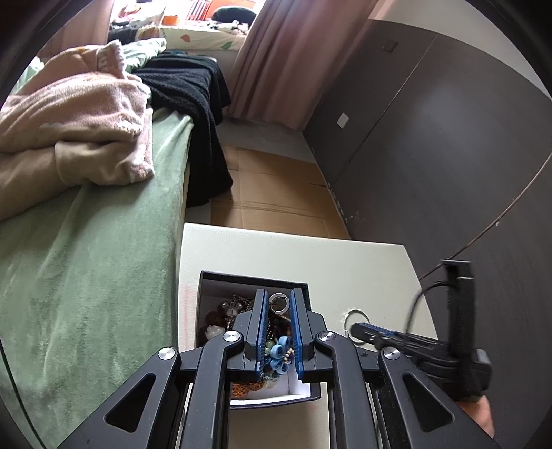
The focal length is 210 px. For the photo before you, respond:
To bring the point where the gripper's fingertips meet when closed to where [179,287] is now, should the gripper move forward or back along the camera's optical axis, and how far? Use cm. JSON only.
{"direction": "forward", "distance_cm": 7.7}

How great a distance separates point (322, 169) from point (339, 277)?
1.159m

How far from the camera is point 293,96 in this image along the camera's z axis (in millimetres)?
1239

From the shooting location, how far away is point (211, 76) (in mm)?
681

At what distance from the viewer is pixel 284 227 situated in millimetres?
933

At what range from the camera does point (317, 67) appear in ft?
3.401

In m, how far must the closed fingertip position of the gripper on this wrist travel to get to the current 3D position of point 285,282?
0.067

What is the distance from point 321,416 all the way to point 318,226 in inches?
35.13

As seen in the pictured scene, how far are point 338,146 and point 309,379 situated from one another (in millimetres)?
1305

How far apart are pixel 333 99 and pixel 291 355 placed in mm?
1515

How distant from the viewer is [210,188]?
2.534 feet

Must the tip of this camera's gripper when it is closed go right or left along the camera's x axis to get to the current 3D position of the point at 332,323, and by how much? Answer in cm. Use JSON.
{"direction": "right", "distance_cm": 7.2}

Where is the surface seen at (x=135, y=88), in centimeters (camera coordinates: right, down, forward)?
(-27.9, -29.8, 26.5)

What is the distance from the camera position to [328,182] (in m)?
1.250

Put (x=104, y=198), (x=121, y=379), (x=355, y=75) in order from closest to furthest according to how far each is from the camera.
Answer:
(x=121, y=379)
(x=104, y=198)
(x=355, y=75)

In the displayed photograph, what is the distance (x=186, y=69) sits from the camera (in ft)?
1.931

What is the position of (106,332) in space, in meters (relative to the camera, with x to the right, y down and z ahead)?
(-0.171, 0.092, 0.146)

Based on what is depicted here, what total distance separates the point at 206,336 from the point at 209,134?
1.815 ft

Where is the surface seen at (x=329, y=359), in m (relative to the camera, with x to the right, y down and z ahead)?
(0.020, 0.045, 0.070)

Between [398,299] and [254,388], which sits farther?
[398,299]

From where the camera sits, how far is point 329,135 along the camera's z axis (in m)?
1.246

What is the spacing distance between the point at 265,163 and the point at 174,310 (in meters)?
1.084

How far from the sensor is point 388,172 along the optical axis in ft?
2.723

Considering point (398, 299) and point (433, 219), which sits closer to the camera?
point (398, 299)

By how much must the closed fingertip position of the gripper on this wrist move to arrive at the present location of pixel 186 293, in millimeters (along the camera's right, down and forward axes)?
(-97, 22, 76)

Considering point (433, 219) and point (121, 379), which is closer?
point (121, 379)

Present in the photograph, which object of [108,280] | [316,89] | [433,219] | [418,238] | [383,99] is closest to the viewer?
[108,280]
